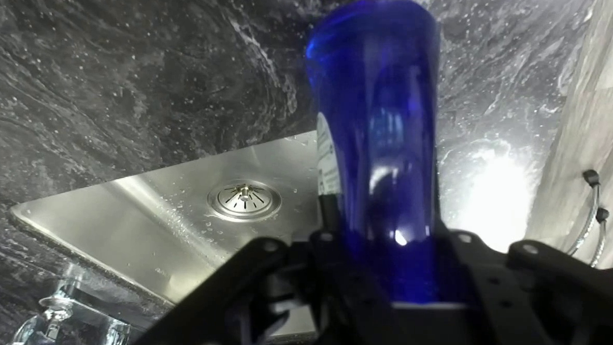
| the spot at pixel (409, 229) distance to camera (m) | 0.12 |
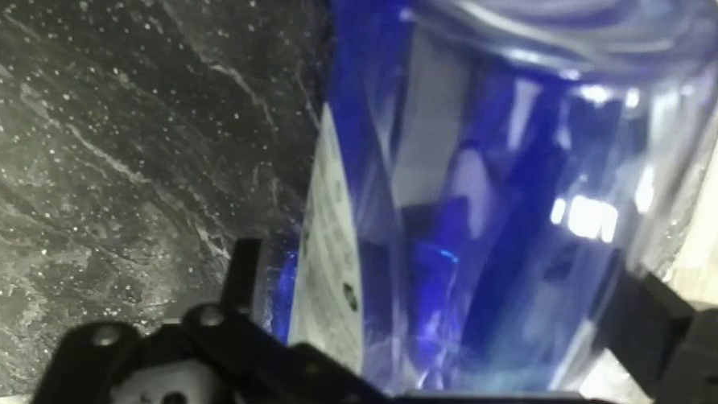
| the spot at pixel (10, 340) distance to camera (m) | 0.26 |
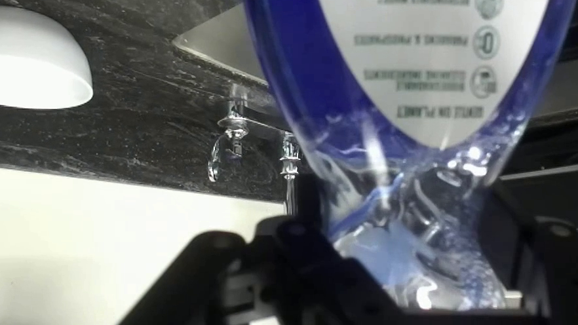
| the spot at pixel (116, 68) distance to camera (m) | 0.50 |
